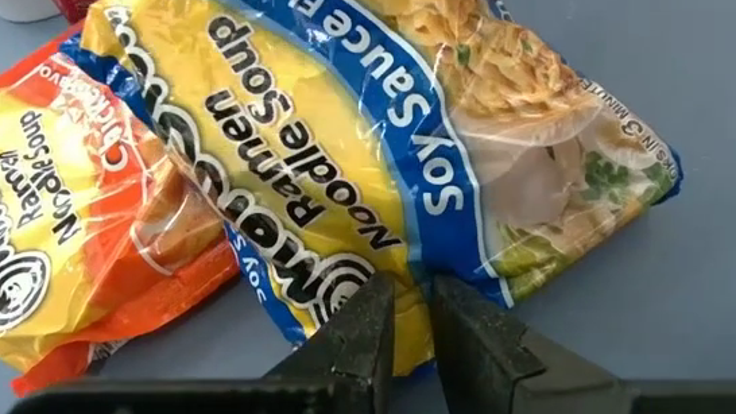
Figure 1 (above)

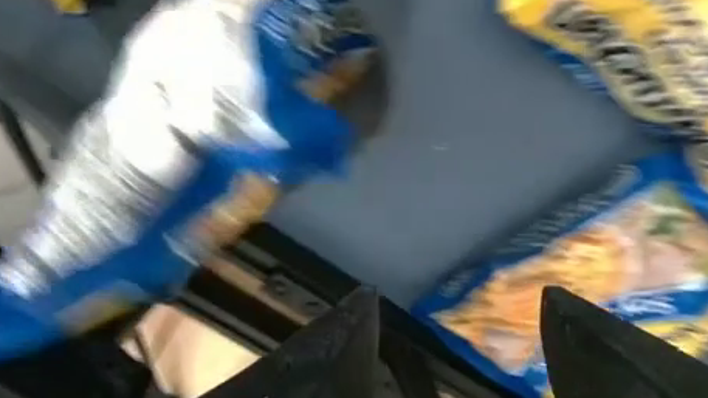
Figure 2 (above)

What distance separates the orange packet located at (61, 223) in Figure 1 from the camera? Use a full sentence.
The camera sees the orange packet located at (61, 223) in Figure 1 at a depth of 12.2cm.
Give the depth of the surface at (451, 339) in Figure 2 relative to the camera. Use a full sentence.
The distance from the camera to the surface at (451, 339) in Figure 2 comes out to 24.2cm.
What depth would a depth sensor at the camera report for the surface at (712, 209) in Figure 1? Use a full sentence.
The scene depth at the surface at (712, 209) in Figure 1 is 11.5cm.
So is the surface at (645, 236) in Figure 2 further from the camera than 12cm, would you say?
Yes
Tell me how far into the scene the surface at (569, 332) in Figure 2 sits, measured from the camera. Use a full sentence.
From where the picture was taken, the surface at (569, 332) in Figure 2 is about 8.5cm away.
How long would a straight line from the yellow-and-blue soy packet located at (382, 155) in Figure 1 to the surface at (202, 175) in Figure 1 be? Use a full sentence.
From the yellow-and-blue soy packet located at (382, 155) in Figure 1 to the surface at (202, 175) in Figure 1 it is 3.7cm.
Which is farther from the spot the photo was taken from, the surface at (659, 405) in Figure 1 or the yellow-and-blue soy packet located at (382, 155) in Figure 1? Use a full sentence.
Between the surface at (659, 405) in Figure 1 and the yellow-and-blue soy packet located at (382, 155) in Figure 1, the more distant from the lens is the yellow-and-blue soy packet located at (382, 155) in Figure 1.
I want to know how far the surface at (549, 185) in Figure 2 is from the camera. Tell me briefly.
The depth of the surface at (549, 185) in Figure 2 is 21.3cm.
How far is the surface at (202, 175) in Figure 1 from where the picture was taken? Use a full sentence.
The z-distance from the camera to the surface at (202, 175) in Figure 1 is 9.1cm.
